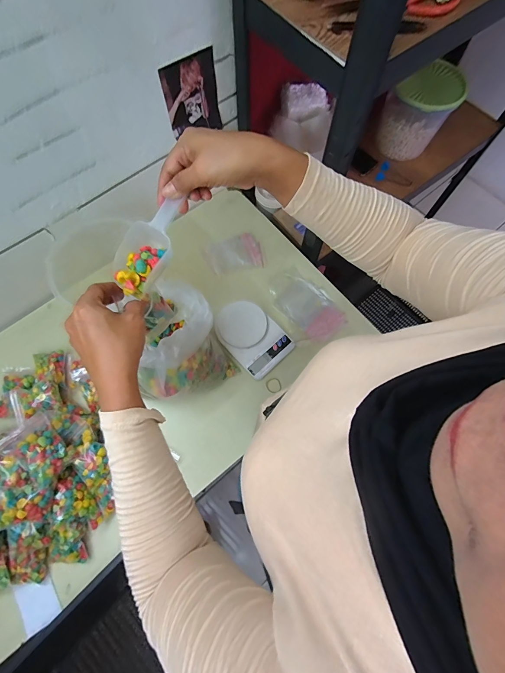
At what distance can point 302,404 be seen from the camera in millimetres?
303

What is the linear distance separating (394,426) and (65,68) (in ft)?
2.121

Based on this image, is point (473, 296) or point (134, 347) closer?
point (473, 296)

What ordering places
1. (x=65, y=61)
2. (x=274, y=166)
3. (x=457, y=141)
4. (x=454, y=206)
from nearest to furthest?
(x=274, y=166), (x=65, y=61), (x=457, y=141), (x=454, y=206)

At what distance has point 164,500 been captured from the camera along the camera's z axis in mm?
313

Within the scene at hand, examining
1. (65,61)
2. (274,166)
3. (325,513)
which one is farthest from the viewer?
(65,61)

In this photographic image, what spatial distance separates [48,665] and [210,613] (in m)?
0.970

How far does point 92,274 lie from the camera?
27.16 inches

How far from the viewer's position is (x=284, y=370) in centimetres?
72.2

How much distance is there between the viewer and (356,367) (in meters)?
0.297

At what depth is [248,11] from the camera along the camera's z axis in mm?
510

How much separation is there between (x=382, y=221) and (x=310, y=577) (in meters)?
0.348

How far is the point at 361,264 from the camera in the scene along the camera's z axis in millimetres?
424

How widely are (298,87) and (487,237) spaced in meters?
0.704

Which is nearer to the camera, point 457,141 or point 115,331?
point 115,331

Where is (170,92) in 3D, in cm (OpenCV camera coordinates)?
(-15.5, -46.6, 59.1)

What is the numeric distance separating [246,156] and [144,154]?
1.519 feet

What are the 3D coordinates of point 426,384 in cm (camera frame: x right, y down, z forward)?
(11.7, 3.2, 20.8)

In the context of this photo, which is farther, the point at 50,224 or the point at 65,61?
the point at 50,224

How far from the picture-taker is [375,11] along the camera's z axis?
0.363 metres

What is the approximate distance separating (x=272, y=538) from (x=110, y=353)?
0.223 metres

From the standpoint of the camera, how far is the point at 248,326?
2.444ft

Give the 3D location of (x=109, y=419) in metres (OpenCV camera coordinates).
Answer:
(-0.141, 0.082, 0.305)
